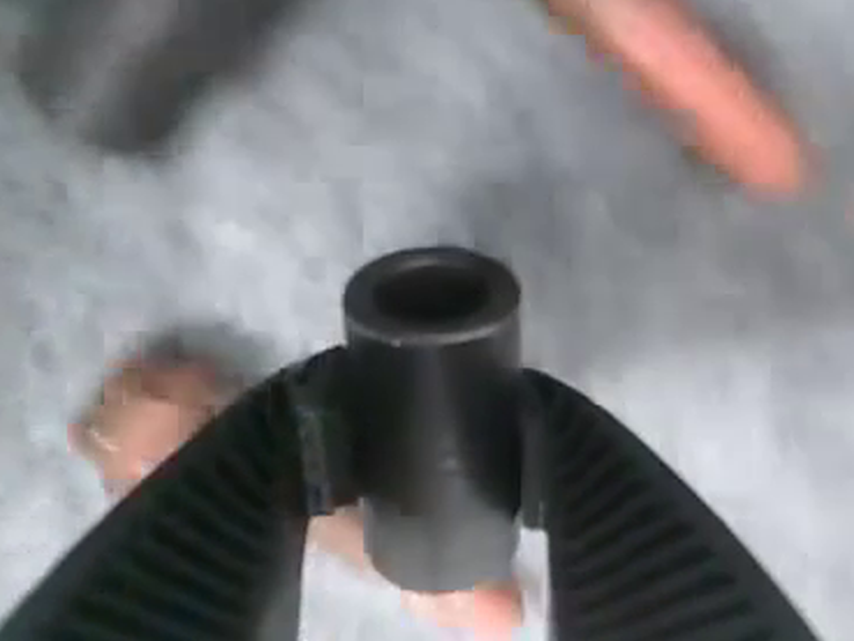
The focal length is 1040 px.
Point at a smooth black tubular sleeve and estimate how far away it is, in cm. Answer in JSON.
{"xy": [445, 392], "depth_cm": 10.8}
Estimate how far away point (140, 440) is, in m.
0.133
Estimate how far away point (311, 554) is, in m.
0.163
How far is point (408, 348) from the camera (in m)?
0.106
